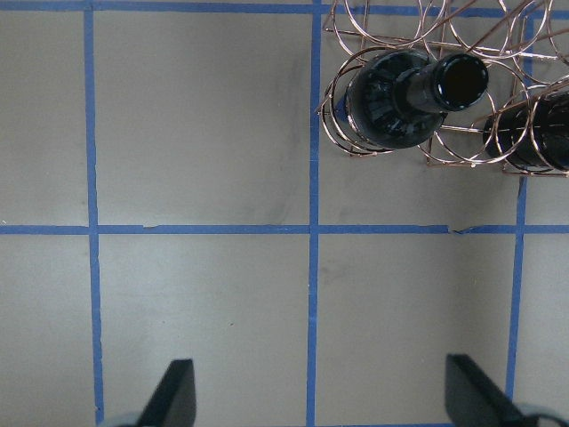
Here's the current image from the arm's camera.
- the spot at (460,163) distance from lens: 388 millimeters
- line length the spot at (540,48) to the spot at (486,52): 61 millimeters
- camera range to the spot at (405,66): 285 millimeters
- the spot at (433,75) vs the spot at (73,372) nearer: the spot at (433,75)
- the spot at (433,75) distance from the spot at (340,266): 293 millimeters
- depth reading for the spot at (486,52): 451 millimeters
- true distance the spot at (460,163) to the spot at (405,66): 142 millimeters
